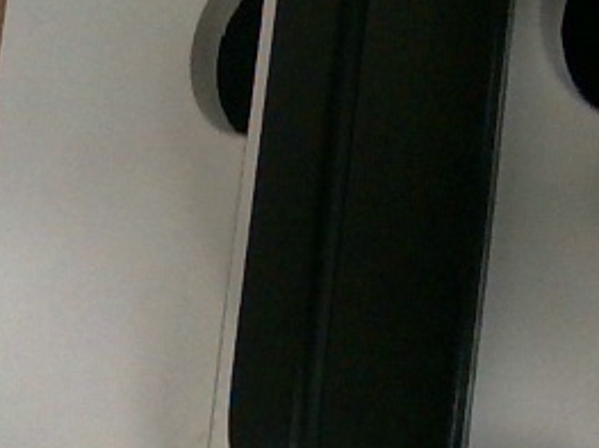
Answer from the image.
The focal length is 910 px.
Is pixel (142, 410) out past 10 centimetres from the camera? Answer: Yes
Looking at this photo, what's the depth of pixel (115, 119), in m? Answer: About 0.212 metres
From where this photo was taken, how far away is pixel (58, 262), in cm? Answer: About 21.7 centimetres
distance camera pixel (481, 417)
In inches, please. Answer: About 5.4 inches
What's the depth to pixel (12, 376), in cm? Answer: About 22.3 centimetres
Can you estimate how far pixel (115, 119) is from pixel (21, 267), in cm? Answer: About 4.8 centimetres
